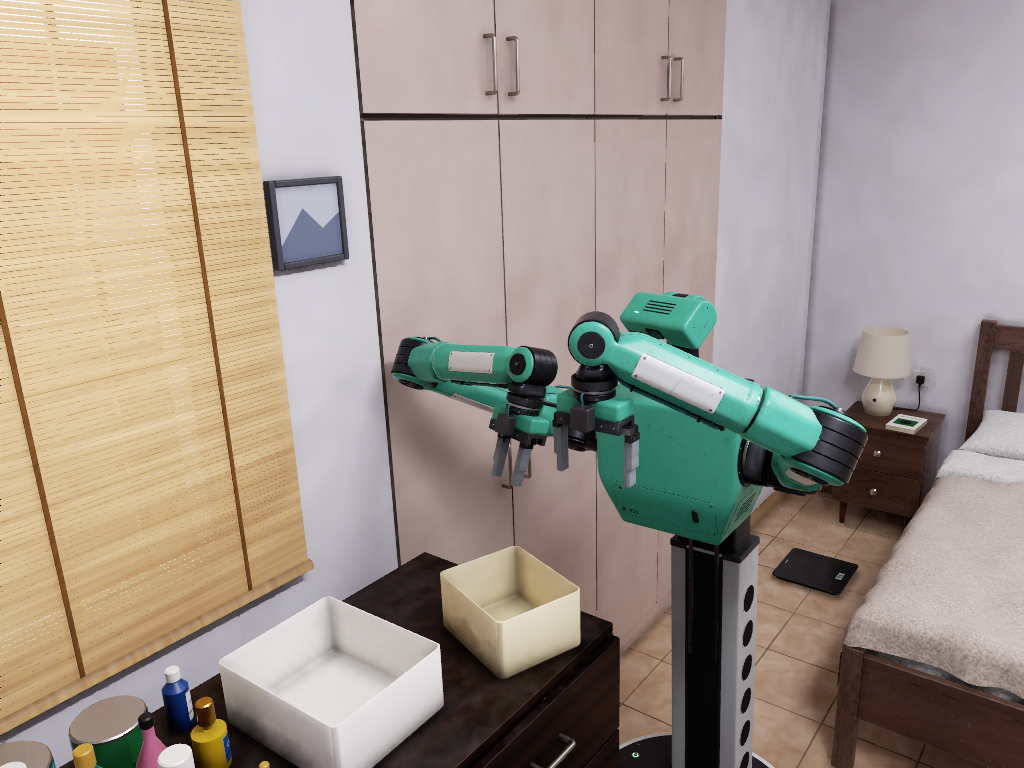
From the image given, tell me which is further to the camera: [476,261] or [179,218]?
[476,261]

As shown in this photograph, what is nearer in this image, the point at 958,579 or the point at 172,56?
the point at 172,56

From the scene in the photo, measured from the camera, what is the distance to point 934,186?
3.739 m

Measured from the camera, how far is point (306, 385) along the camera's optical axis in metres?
1.671

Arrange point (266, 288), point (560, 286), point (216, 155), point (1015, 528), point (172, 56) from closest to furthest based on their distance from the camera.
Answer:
1. point (172, 56)
2. point (216, 155)
3. point (266, 288)
4. point (560, 286)
5. point (1015, 528)

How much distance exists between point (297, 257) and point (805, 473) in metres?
1.024

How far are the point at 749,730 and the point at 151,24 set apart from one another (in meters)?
2.041

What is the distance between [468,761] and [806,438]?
2.189ft

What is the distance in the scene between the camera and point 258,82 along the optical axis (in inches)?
58.15

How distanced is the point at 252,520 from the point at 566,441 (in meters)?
0.700

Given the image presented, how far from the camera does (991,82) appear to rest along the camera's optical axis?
11.500ft

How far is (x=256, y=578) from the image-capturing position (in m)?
1.607

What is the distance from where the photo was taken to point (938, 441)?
396.2 centimetres

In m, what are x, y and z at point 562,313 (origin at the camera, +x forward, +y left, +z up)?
(2.386, -0.150, 0.210)

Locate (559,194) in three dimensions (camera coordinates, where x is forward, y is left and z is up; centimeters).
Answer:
(228.1, -13.5, 54.0)

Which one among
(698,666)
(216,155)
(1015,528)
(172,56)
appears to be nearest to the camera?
(172,56)

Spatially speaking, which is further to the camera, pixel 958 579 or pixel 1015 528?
pixel 1015 528

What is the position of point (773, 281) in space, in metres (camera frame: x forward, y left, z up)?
(3.769, -1.231, 0.482)

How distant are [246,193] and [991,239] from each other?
3.471 metres

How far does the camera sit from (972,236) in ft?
12.126

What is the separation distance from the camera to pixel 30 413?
122.2cm

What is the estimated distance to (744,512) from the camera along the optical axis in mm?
1705

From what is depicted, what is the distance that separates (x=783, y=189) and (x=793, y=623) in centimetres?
192.3
